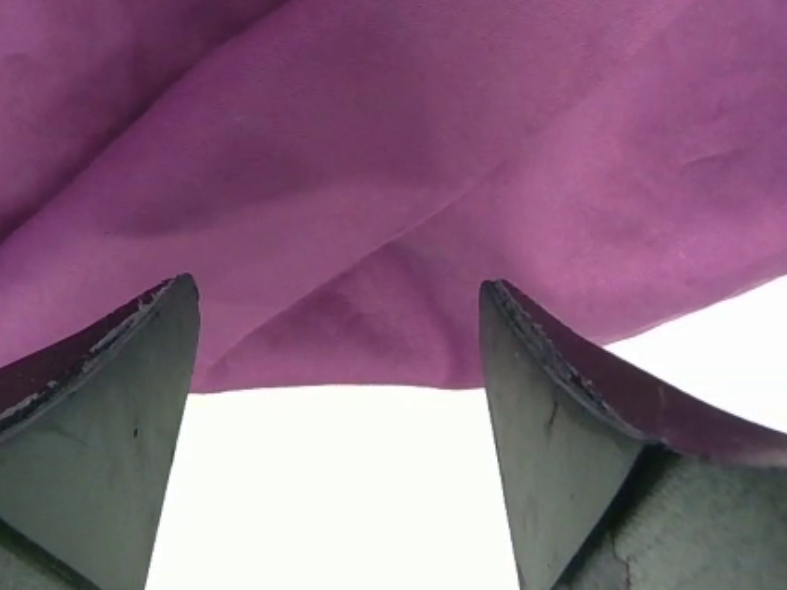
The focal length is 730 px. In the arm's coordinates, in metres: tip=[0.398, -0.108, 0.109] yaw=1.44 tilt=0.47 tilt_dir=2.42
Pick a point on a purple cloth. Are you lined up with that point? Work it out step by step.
Purple cloth: pixel (548, 78)
Where the gripper would land: (312, 221)
Gap right in the image ≈ 0.051 m
Gap up in the image ≈ 0.035 m
Image right, in the arm's axes = (cos(yaw), sin(yaw)) = (cos(1.44), sin(1.44)) = (0.130, 0.991)
Image up, in the arm's axes = (-sin(yaw), cos(yaw)) = (-0.991, 0.130)
Move = gap right × image right + gap up × image up = 0.051 × (0.130, 0.991) + 0.035 × (-0.991, 0.130) = (-0.028, 0.055) m
Goal = tip + move = (0.398, -0.108) + (-0.028, 0.055) = (0.370, -0.053) m
Distance to move = √((-0.028)² + 0.055²) = 0.062 m
Lined up (within 0.02 m)? 0.062 ≥ 0.02, so no
